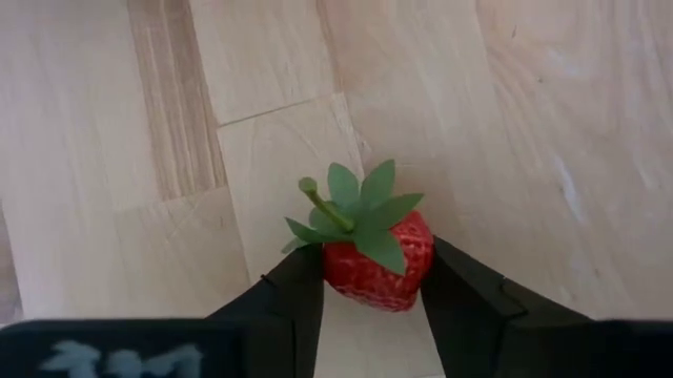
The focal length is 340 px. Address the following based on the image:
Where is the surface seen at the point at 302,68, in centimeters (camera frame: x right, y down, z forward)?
(-1.2, -4.1, 11.3)

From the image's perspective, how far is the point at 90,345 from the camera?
0.035 metres

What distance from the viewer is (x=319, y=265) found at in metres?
0.087

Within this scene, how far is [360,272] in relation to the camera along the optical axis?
9.0 cm

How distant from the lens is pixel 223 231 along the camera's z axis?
4.58 inches

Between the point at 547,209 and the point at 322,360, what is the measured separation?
3.34 inches

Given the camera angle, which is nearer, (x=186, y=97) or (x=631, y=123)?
(x=631, y=123)

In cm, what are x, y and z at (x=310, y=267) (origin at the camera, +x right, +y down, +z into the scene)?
(-0.6, 1.8, 8.1)

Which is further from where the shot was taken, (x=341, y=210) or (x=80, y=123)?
(x=80, y=123)

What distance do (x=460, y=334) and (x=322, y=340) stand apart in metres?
0.051

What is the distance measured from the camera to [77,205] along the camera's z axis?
0.409 ft

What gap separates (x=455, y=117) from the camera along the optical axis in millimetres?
105

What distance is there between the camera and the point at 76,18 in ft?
0.415

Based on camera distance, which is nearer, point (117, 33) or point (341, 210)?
point (341, 210)

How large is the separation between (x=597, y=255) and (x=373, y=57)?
90mm

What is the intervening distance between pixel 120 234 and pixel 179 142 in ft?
0.131

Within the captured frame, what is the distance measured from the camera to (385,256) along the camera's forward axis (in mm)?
88

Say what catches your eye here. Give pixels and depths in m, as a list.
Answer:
- red strawberry (373, 264): 0.089 m
